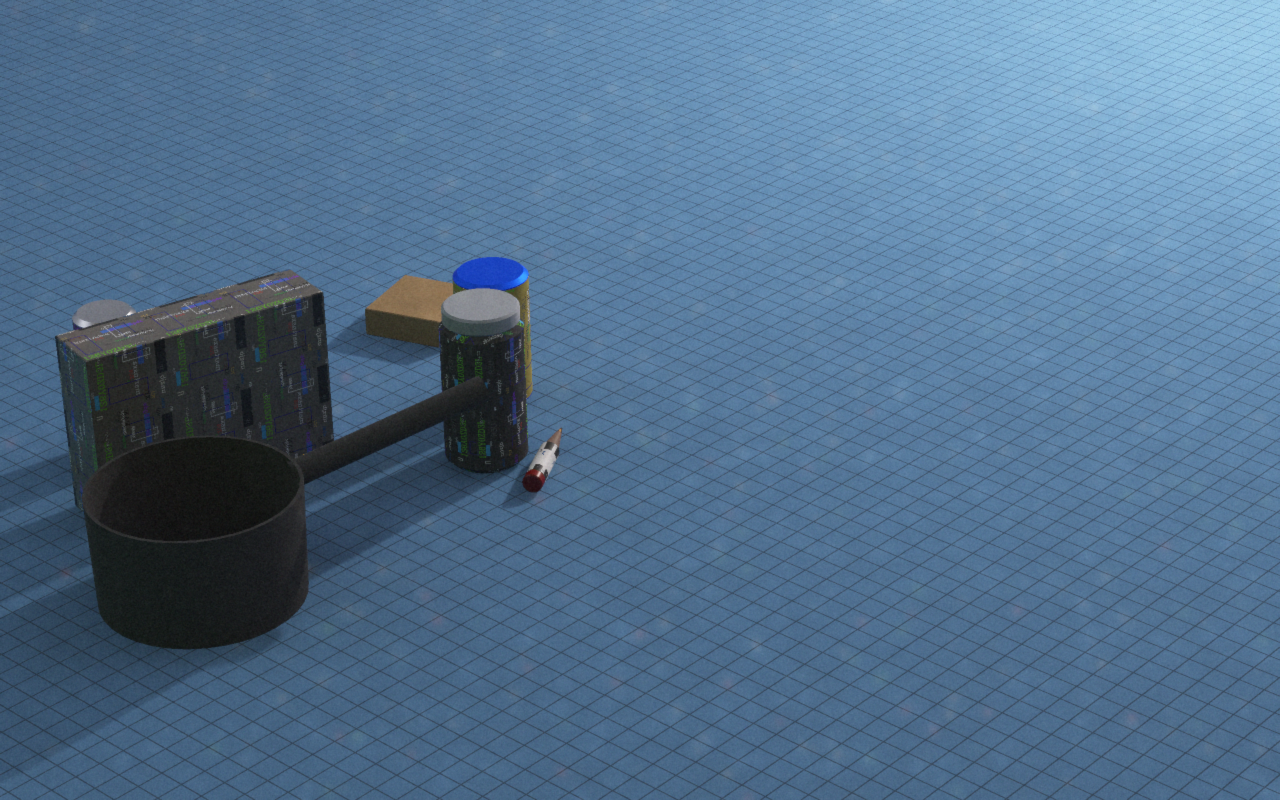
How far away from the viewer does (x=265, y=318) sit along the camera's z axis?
7.664 feet

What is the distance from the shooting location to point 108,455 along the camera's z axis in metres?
2.297

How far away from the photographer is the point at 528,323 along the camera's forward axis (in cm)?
249.1

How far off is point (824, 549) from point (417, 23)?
1.308 metres

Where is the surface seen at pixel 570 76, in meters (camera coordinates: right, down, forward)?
(-0.079, -0.367, 3.228)

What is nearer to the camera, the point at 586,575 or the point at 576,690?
the point at 576,690

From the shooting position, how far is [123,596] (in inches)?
85.14

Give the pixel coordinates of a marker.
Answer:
(542, 463)

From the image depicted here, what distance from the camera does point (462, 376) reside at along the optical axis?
2.361 m

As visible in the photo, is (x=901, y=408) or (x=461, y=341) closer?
(x=461, y=341)

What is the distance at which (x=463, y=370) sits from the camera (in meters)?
2.358

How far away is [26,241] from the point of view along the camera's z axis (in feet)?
9.328

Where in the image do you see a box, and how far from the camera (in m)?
(409, 311), 2.626 m

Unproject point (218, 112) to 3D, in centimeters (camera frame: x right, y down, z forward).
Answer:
(-46.5, -31.7, 314.5)

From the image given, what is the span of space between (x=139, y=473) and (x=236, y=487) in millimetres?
78

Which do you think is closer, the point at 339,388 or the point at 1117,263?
the point at 339,388

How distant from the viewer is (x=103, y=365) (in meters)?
2.262

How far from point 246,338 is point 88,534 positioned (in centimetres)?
23.9

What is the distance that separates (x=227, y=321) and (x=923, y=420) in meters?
0.611
